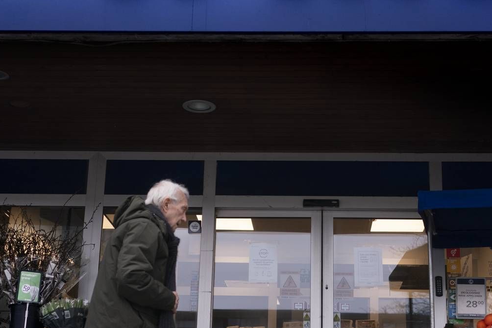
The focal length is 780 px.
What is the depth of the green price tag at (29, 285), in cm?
650.4
